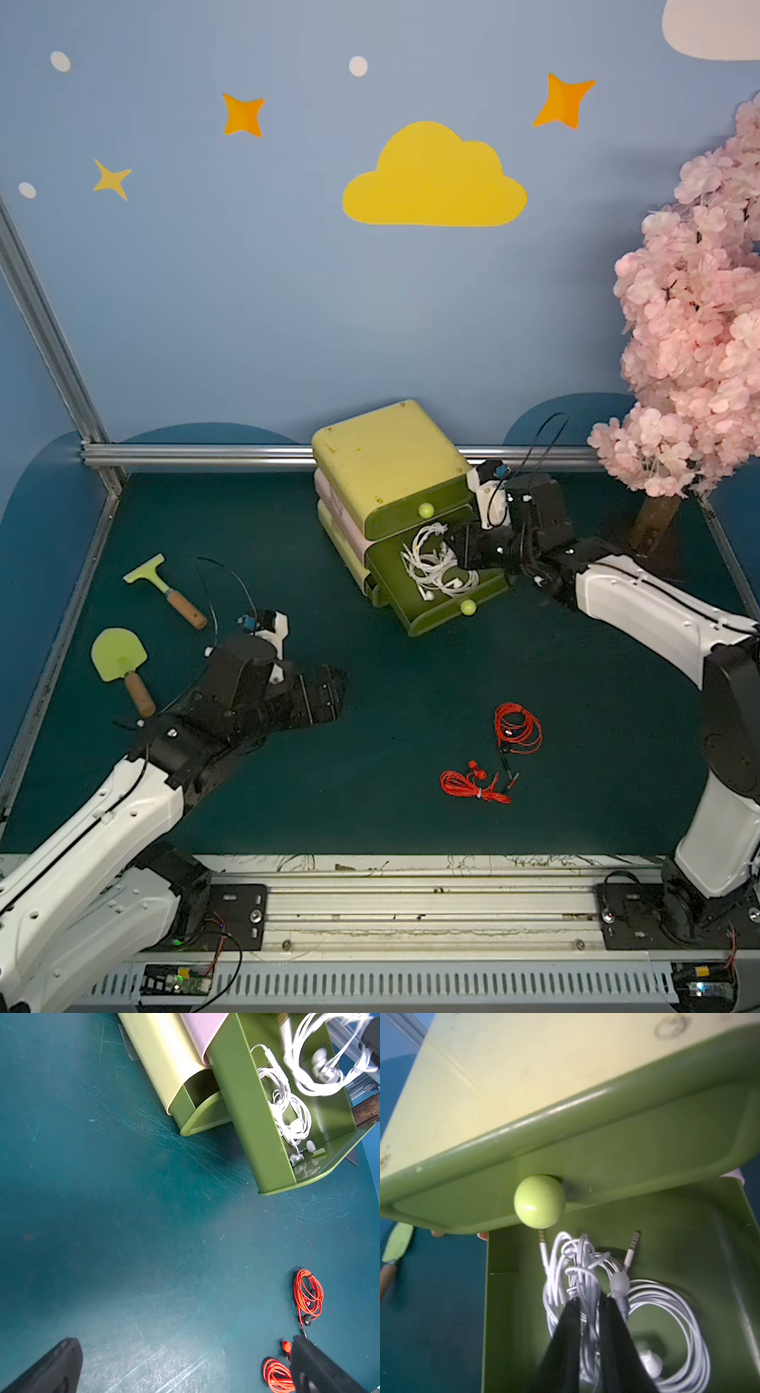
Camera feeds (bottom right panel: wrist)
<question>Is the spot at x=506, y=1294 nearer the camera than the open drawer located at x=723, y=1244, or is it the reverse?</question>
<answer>the open drawer located at x=723, y=1244</answer>
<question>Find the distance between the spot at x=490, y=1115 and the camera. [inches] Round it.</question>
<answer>3 in</answer>
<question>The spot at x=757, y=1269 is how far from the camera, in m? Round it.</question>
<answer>0.13 m</answer>
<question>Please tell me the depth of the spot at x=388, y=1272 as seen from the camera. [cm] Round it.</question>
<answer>45 cm</answer>
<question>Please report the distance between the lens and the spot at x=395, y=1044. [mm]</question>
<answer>507 mm</answer>
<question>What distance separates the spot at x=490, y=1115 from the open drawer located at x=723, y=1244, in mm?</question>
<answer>171 mm</answer>
